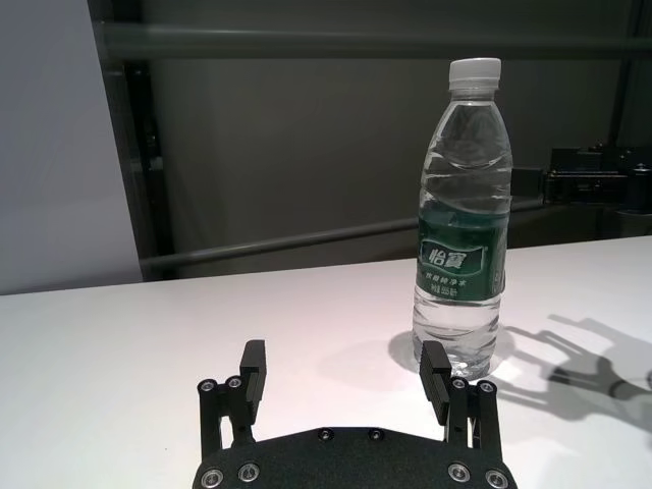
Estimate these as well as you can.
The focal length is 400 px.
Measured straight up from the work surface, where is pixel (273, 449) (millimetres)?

Its height is 110 mm.

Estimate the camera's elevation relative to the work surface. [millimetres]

The camera is at 191 mm.

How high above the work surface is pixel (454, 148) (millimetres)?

Its height is 166 mm.

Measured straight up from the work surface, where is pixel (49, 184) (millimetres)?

Its height is 123 mm.

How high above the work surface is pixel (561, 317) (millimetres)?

Its height is 0 mm.

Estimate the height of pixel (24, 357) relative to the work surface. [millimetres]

It's 0 mm up.

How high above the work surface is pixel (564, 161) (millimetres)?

Its height is 159 mm.

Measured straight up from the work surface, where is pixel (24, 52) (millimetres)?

It's 253 mm up.

